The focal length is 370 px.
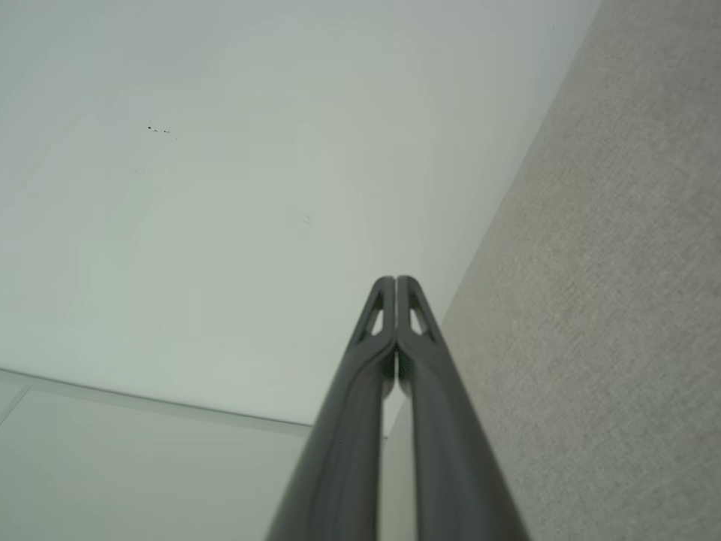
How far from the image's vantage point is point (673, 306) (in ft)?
0.51

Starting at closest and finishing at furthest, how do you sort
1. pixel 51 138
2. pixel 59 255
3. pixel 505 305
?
pixel 505 305 < pixel 51 138 < pixel 59 255

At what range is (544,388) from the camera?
23.0 centimetres

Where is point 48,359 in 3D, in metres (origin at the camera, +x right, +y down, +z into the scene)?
(-0.734, 0.210, 0.908)

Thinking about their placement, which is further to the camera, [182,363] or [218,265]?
[182,363]

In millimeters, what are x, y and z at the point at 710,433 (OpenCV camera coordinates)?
(136, 64, 129)

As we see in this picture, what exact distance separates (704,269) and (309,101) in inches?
20.75

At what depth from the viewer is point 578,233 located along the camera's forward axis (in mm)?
231

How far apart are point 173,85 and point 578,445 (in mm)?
650

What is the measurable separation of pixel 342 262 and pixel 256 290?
19.0 cm

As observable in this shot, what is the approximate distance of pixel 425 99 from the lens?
0.53m

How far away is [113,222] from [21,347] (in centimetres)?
46.7

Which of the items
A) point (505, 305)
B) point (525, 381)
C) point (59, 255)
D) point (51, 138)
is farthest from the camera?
point (59, 255)

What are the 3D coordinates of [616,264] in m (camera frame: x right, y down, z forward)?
(0.141, -0.003, 0.192)

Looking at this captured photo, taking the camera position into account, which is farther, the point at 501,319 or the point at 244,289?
the point at 244,289

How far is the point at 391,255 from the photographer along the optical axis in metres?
0.69

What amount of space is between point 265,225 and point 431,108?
347 mm

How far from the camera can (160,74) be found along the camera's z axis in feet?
1.80

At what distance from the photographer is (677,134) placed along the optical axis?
0.555 feet

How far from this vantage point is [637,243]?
18.1cm

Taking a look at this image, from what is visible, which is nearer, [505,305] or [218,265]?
[505,305]

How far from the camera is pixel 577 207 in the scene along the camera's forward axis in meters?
0.24

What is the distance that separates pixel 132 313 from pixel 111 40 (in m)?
0.52
